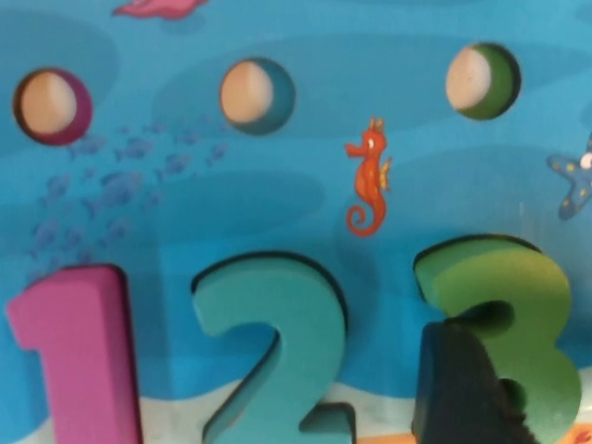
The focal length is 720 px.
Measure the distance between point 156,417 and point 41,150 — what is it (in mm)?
50

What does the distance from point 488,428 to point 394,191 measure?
0.051 m

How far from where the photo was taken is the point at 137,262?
122 mm

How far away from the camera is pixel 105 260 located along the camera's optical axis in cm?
12.2

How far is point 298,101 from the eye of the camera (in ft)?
0.388

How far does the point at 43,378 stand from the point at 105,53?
0.057 metres

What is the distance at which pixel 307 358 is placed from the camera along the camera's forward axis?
12.1cm

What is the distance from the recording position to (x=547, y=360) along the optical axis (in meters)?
0.123

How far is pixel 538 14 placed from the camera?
118 millimetres

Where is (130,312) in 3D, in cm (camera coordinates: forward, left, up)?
(12.4, 2.8, -1.6)

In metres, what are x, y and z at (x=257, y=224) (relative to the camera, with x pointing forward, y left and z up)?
(0.122, 0.007, 0.000)

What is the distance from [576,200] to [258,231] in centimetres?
5.5

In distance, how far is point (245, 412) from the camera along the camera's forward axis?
4.81 inches

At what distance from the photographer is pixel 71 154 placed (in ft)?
0.389

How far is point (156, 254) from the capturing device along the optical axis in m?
0.122

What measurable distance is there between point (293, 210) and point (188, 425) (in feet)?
0.143

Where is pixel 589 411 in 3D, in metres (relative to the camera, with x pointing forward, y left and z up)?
(0.132, -0.054, -0.035)
